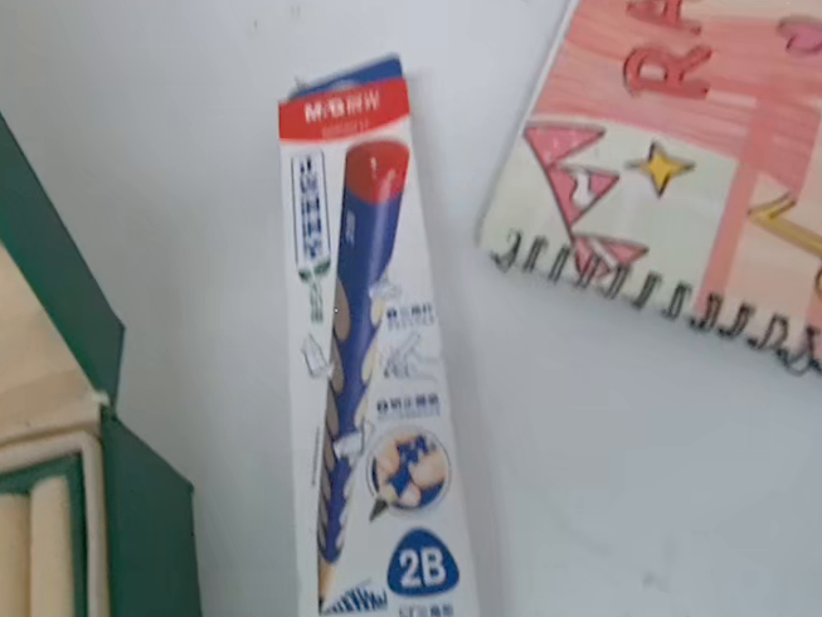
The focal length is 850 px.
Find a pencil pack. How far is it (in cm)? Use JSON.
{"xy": [383, 539], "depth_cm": 22.8}
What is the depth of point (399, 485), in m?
0.233
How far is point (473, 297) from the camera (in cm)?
26.9
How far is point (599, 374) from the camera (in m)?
0.249
